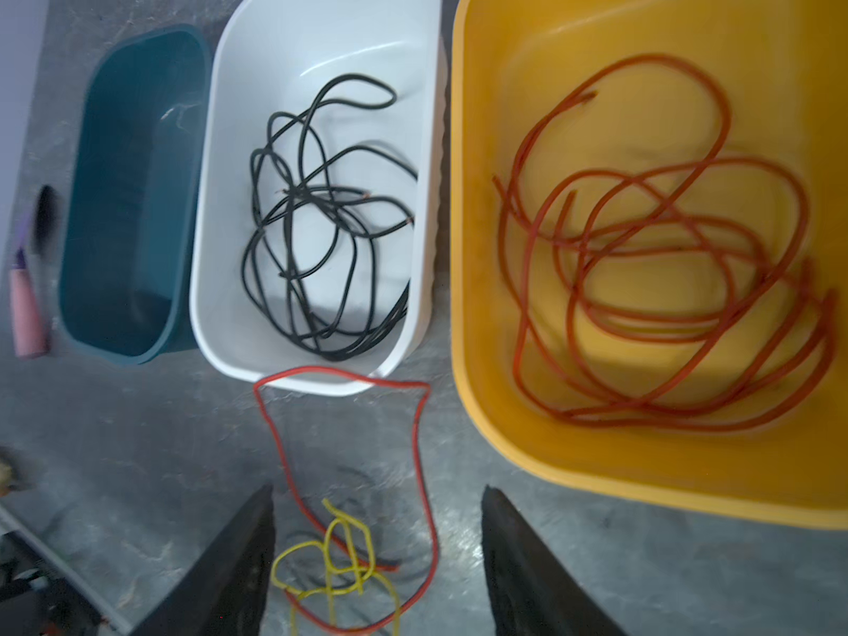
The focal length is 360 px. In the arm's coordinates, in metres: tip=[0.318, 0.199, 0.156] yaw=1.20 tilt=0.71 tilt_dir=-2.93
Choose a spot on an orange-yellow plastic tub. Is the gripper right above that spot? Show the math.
Orange-yellow plastic tub: pixel (793, 56)
Spot straight below the gripper: (470, 415)
Offset right in the picture ≈ 0.157 m
Offset up in the picture ≈ 0.168 m
Picture right, in the arm's axes = (cos(yaw), sin(yaw)) = (cos(1.20), sin(1.20)) = (0.362, 0.932)
Picture up, in the arm's axes = (-sin(yaw), cos(yaw)) = (-0.932, 0.362)
Move = offset right × picture right + offset up × picture up = 0.157 × (0.362, 0.932) + 0.168 × (-0.932, 0.362) = (-0.100, 0.207) m
Goal = tip + move = (0.318, 0.199) + (-0.100, 0.207) = (0.218, 0.406) m
Distance to move = √((-0.100)² + 0.207²) = 0.230 m
Lined up (within 0.02 m)? 0.230 ≥ 0.02, so no
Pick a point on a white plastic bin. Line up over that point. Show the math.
White plastic bin: pixel (291, 43)
Spot straight below the gripper: (470, 415)
Offset right in the picture ≈ -0.117 m
Offset up in the picture ≈ 0.251 m
Picture right, in the arm's axes = (cos(yaw), sin(yaw)) = (cos(1.20), sin(1.20)) = (0.362, 0.932)
Picture up, in the arm's axes = (-sin(yaw), cos(yaw)) = (-0.932, 0.362)
Move = offset right × picture right + offset up × picture up = -0.117 × (0.362, 0.932) + 0.251 × (-0.932, 0.362) = (-0.276, -0.018) m
Goal = tip + move = (0.318, 0.199) + (-0.276, -0.018) = (0.042, 0.181) m
Distance to move = √((-0.276)² + (-0.018)²) = 0.277 m
Lined up before moving (within 0.02 m)? 0.277 ≥ 0.02, so no
